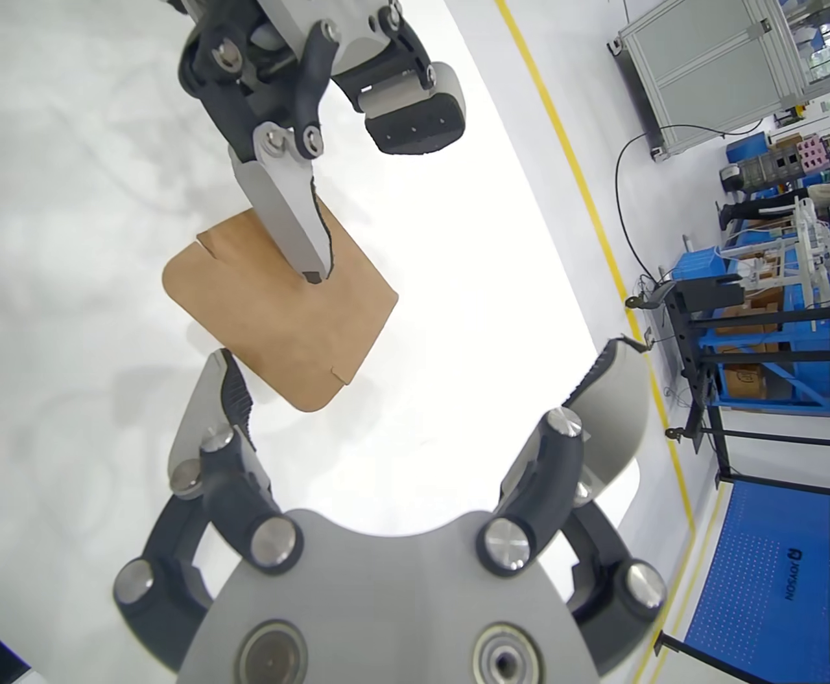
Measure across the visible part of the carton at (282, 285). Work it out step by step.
Real size ≈ 8.6 cm
Edges: (220, 223), (361, 364)
Size in pixels = √((361 − 220)² + (364 − 223)²) = 199 px
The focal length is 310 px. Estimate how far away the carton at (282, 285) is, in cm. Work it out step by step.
Distance = focal length × real size ÷ size in pixels = 310 × 8.6 ÷ 199 = 13.4 cm
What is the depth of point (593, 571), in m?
0.072
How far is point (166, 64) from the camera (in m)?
0.206
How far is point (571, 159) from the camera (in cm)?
166.4
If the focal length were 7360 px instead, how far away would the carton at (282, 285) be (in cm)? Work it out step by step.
Distance = focal length × real size ÷ size in pixels = 7360 × 8.6 ÷ 199 = 318.1 cm
